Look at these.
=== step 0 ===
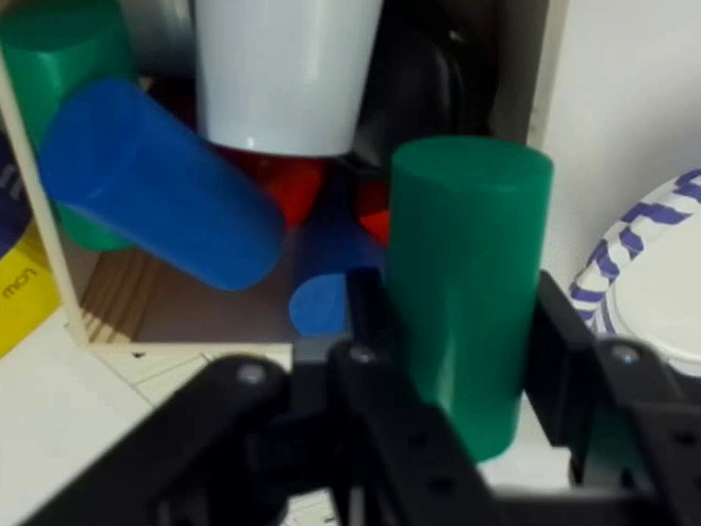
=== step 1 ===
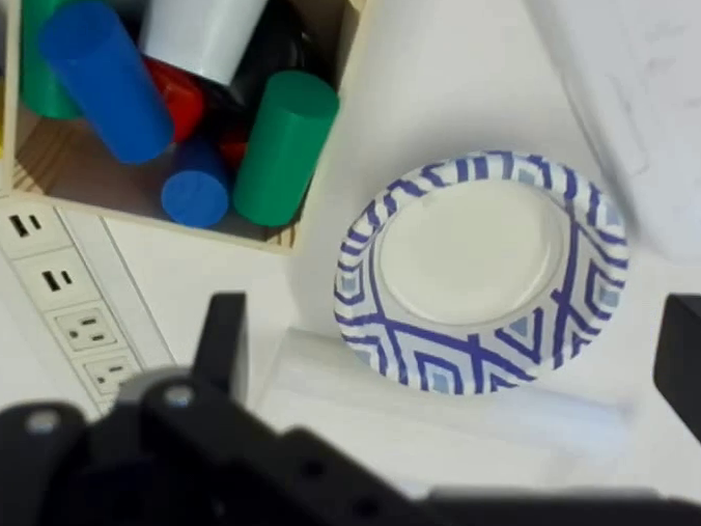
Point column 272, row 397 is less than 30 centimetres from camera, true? No.
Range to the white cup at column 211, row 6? 26.5 centimetres.
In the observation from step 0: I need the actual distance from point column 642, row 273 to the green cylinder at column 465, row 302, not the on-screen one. 16.5 centimetres.
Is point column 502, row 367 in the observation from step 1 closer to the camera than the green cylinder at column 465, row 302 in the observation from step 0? No.
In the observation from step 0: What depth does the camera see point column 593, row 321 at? 27.3 centimetres.
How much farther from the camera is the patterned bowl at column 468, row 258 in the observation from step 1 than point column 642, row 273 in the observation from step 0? 13.5 centimetres.
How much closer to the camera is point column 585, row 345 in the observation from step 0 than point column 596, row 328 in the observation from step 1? 27.3 centimetres.
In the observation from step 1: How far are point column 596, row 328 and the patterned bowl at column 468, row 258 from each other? 7.6 centimetres.
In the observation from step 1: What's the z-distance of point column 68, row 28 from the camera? 25.2 centimetres.
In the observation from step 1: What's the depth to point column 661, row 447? 52.6 centimetres.
